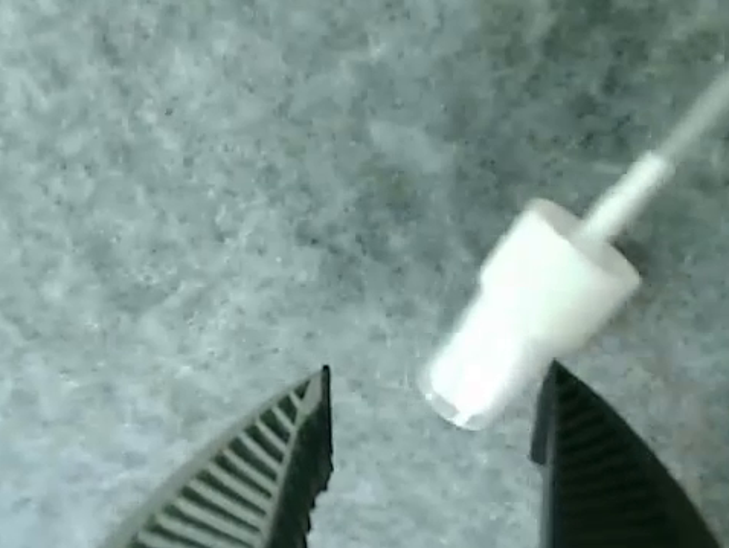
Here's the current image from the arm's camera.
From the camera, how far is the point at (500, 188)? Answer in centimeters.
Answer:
It's roughly 12.8 centimeters from the lens.
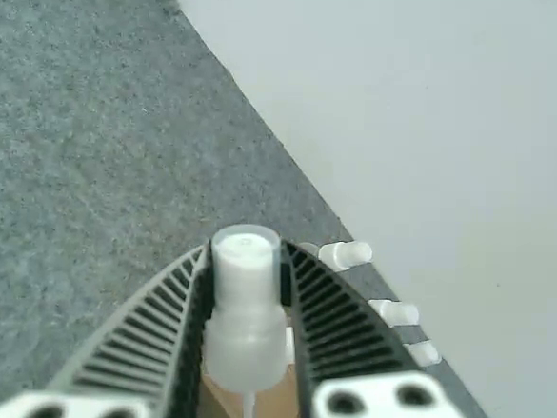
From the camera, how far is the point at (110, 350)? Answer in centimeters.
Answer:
It's roughly 8.6 centimeters from the lens.
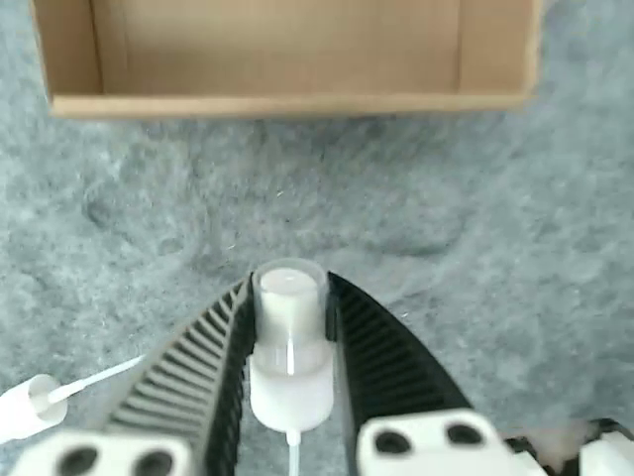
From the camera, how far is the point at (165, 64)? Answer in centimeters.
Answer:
It's roughly 19.0 centimeters from the lens.
